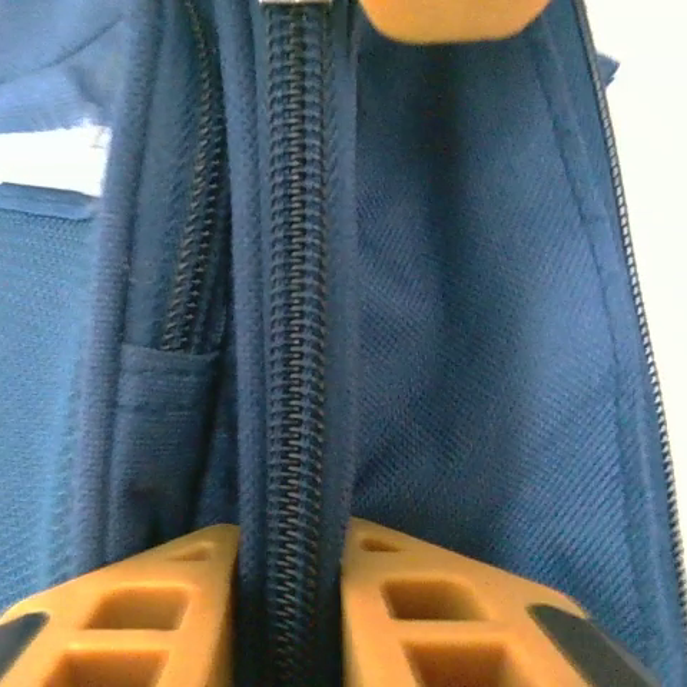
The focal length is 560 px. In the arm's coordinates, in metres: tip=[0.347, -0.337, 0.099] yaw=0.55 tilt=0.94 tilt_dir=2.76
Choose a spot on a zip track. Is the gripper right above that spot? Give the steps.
Zip track: at (292, 286)
Going straight down, the gripper lands at: (282, 543)
Error right in the picture ≈ 0.020 m
Error up in the picture ≈ 0.035 m
Picture right, in the arm's axes = (cos(yaw), sin(yaw)) = (cos(0.55), sin(0.55)) = (0.853, 0.523)
Picture up, in the arm's axes = (-sin(yaw), cos(yaw)) = (-0.523, 0.853)
Move = error right · picture right + error up · picture up = 0.020 · (0.853, 0.523) + 0.035 · (-0.523, 0.853) = (-0.001, 0.040) m
Goal = tip + move = (0.347, -0.337) + (-0.001, 0.040) = (0.346, -0.297) m
Length of the move = √((-0.001)² + 0.040²) = 0.040 m
Lined up (within 0.02 m)? 0.040 ≥ 0.02, so no
